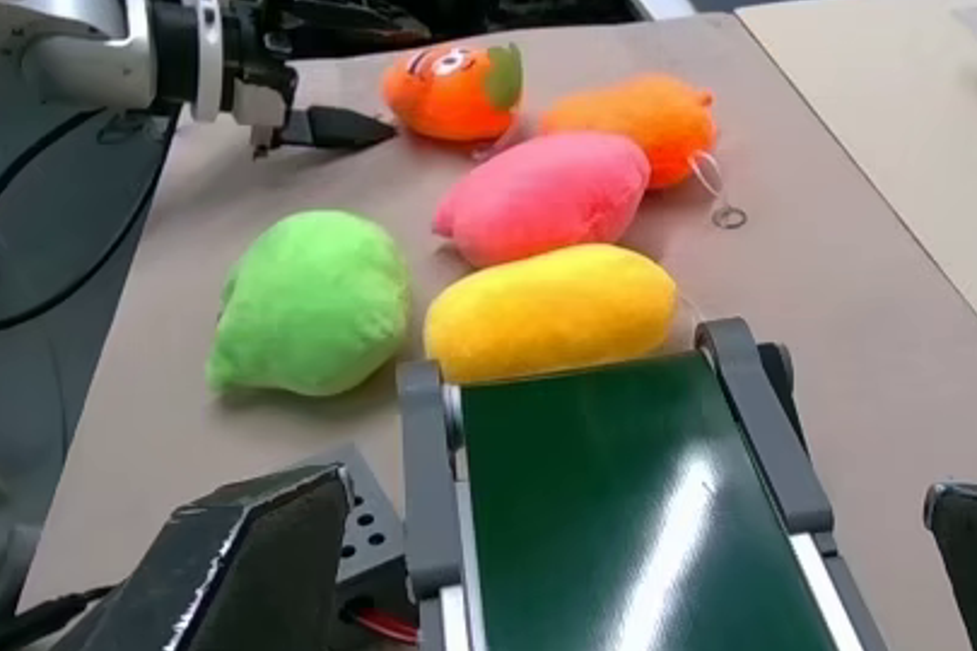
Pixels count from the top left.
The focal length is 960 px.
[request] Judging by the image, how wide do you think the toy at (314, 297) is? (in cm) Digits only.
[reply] 7.9
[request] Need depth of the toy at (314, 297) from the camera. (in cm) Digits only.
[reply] 37.3
